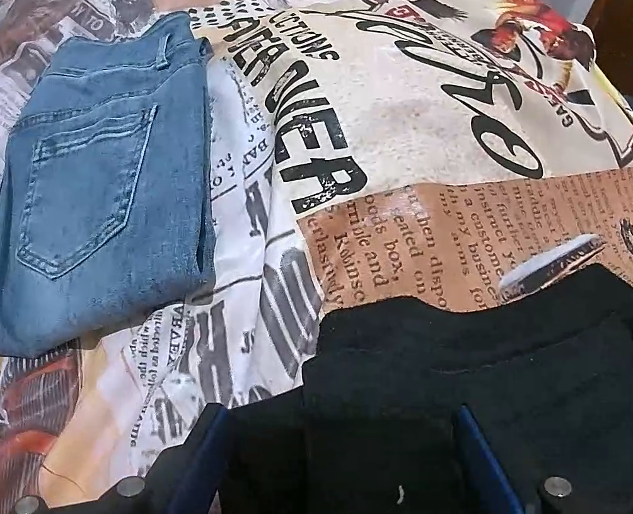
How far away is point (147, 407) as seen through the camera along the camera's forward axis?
0.515ft

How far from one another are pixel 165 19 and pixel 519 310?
37.8 cm

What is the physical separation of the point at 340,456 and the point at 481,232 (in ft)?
0.502

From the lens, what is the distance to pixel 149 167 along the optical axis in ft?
0.739

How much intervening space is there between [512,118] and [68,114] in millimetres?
349

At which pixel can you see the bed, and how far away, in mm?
(434, 113), 224 mm

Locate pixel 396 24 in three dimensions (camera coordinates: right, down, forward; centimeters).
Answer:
(6.3, -20.2, 28.5)

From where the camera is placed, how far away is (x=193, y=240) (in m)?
0.182

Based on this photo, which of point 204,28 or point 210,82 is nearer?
point 210,82

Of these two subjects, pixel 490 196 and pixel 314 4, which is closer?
pixel 490 196

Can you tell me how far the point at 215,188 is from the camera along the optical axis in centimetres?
23.9

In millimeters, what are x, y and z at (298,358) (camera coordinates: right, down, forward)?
(-8, 42, 160)

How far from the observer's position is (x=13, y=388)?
0.178 metres

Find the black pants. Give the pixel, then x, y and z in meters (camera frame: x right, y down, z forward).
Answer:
(560, 409), at (0.090, 0.054, 0.114)

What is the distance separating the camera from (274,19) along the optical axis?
12.72 inches

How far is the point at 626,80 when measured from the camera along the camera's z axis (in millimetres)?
1362

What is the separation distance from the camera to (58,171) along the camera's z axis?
24.4 centimetres

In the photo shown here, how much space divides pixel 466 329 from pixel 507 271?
0.258 ft

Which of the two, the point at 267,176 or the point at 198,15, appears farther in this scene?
the point at 198,15
